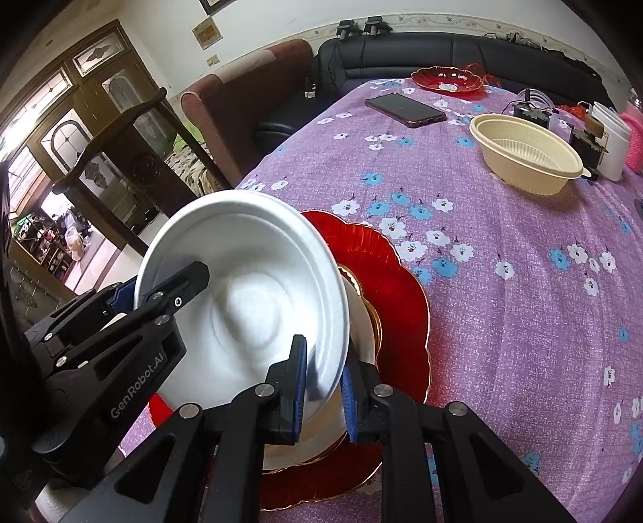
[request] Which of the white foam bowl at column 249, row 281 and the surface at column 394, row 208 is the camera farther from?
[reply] the surface at column 394, row 208
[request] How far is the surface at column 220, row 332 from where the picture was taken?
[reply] 0.157 m
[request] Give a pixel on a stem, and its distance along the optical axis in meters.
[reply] not in view
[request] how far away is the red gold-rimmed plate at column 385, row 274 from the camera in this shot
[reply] 0.144 m
